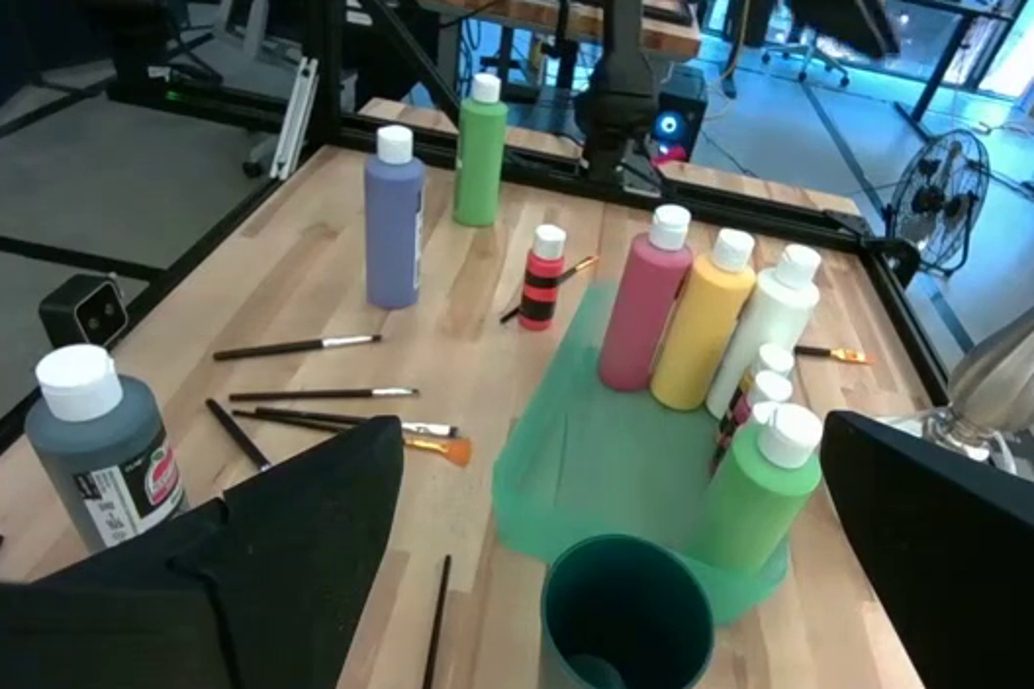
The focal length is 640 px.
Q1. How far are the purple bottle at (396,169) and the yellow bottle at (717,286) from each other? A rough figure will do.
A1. 27 cm

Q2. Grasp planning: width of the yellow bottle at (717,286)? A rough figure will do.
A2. 5 cm

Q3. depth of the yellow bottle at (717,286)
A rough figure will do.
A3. 47 cm

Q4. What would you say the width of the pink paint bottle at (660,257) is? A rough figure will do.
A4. 4 cm

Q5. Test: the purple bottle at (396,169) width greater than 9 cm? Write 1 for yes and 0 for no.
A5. 0

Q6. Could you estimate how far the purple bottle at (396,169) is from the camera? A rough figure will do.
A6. 51 cm

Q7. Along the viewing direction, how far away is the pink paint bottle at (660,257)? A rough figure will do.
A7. 48 cm

